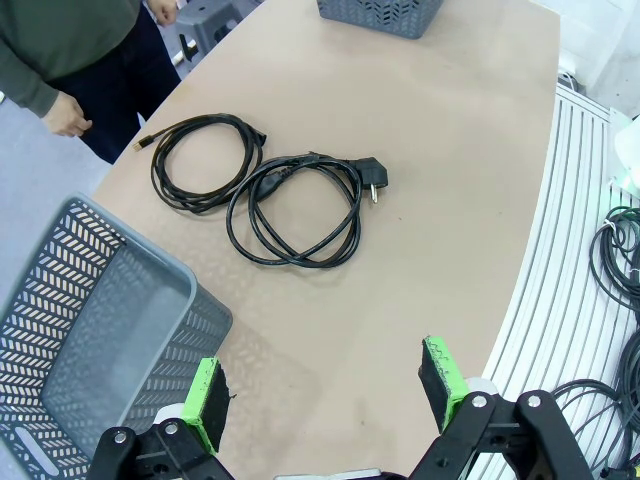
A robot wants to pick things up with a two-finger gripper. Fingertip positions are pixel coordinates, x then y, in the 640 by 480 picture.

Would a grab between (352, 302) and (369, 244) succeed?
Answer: No

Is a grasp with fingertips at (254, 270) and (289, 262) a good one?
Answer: No

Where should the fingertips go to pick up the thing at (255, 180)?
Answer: [[245, 231], [278, 221]]

